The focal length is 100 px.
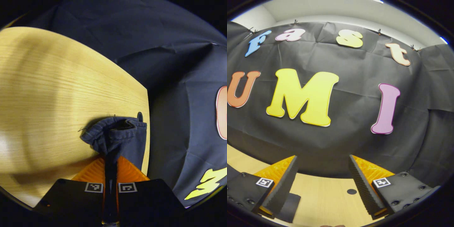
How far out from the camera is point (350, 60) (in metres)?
0.488

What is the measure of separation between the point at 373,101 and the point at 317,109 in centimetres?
26.7

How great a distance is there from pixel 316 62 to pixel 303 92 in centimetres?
19.9

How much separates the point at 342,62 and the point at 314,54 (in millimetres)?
160

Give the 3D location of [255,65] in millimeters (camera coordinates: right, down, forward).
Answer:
(-506, -357, 383)

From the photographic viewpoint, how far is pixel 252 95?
393mm

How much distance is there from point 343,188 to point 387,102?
21.59 inches

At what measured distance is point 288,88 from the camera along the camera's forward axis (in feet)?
1.398

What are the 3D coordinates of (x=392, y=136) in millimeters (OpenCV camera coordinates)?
(304, 143, 506)

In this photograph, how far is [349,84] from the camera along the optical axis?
47.0 cm

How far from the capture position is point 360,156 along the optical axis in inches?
19.17

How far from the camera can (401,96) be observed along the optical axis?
49.9 cm

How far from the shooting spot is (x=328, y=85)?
0.453 m

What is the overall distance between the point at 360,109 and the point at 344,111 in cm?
7.7

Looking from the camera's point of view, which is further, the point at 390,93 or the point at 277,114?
the point at 390,93

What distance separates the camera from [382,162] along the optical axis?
516 mm

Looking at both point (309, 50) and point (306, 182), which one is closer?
point (306, 182)

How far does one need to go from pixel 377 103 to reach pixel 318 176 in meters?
0.556

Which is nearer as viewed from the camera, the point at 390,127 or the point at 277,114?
the point at 277,114

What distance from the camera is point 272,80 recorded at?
0.416 m

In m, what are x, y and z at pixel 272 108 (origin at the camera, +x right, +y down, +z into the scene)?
(-0.332, -0.032, 0.414)
